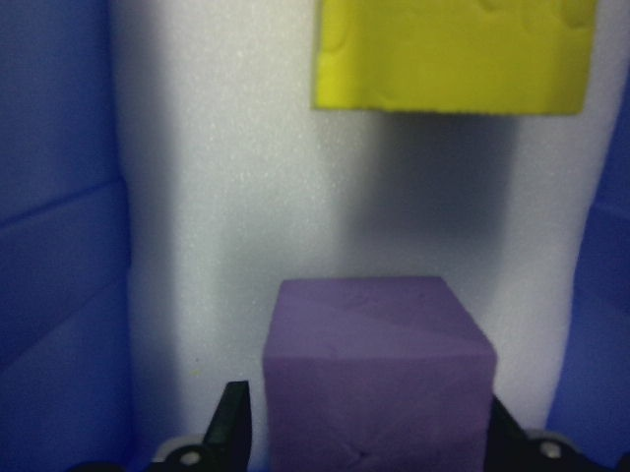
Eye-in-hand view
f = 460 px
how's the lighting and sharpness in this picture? it's fairly dim and a bit soft and grainy, with darker corners.
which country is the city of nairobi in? kenya
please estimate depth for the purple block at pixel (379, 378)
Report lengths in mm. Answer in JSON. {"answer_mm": 117}
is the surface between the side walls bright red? no, it's whitish grey
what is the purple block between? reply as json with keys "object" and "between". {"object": "purple block", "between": "the black gripper fingers"}
